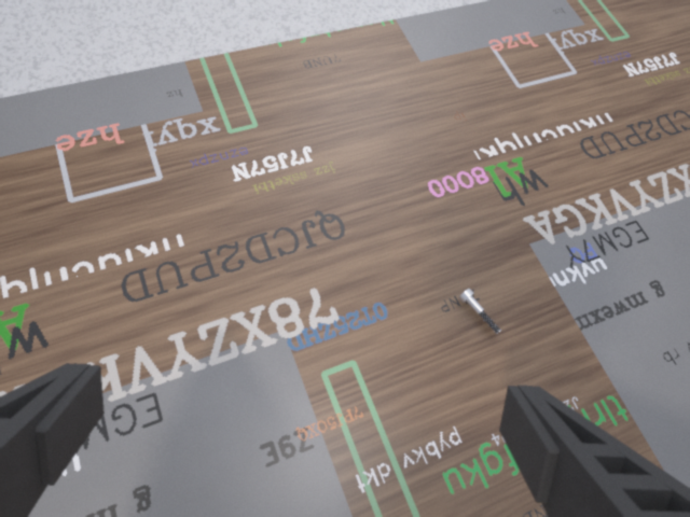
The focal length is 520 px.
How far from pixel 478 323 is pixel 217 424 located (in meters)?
0.10

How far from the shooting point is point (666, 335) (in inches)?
8.08

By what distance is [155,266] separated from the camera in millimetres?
193

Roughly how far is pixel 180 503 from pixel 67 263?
0.10 metres

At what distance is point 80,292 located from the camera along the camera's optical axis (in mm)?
186

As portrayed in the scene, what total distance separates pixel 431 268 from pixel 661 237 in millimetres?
106

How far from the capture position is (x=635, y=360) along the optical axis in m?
0.20

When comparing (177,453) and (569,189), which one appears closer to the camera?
(177,453)

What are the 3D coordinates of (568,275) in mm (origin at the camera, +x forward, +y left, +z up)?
(212, -92, -7)

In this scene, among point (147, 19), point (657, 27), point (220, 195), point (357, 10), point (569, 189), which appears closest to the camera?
point (220, 195)

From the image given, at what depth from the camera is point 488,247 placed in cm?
21.3

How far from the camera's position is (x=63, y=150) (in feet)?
0.69

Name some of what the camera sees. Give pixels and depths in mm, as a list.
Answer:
- bolt (478,308): 196 mm

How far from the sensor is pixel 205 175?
0.21m

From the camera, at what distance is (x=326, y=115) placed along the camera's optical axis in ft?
0.77

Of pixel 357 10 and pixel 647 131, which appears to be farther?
pixel 357 10

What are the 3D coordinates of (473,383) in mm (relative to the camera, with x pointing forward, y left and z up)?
(188, -47, -46)

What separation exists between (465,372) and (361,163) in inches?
3.82
